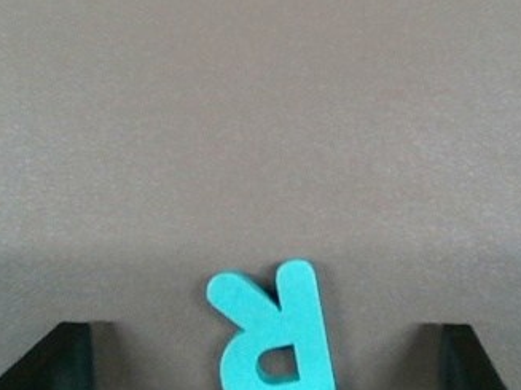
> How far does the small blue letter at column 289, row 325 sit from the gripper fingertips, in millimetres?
29 mm
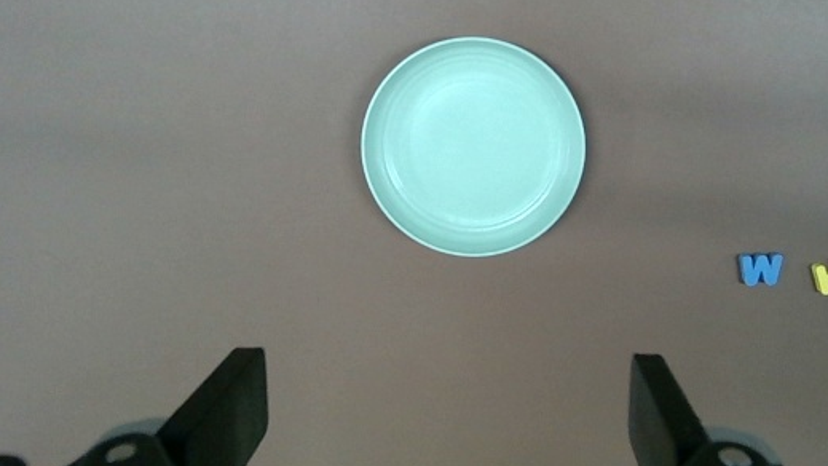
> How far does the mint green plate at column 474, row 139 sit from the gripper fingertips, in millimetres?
413 mm
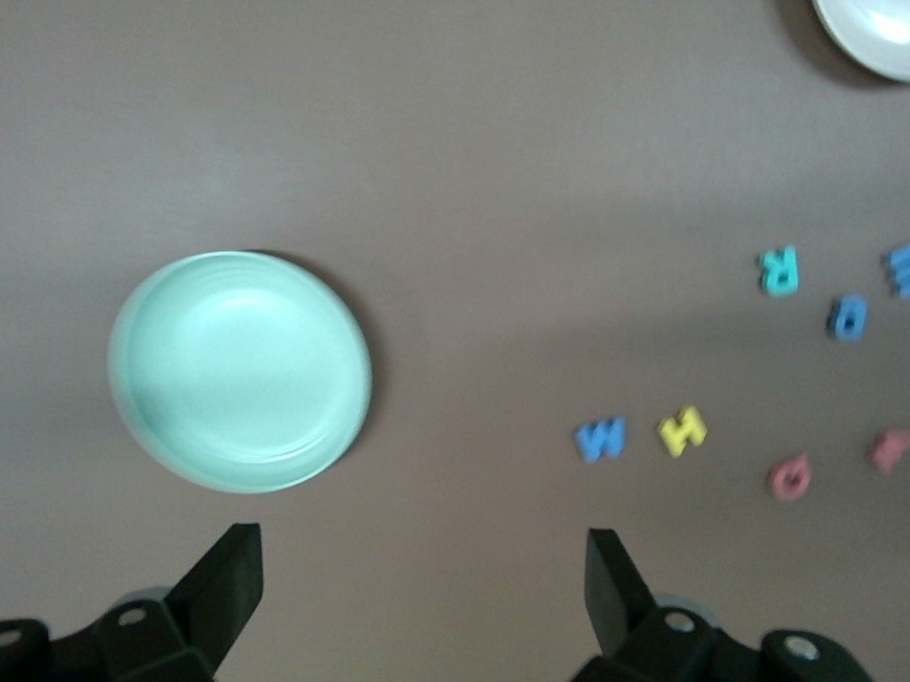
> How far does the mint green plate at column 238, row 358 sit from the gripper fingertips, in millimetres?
338 mm
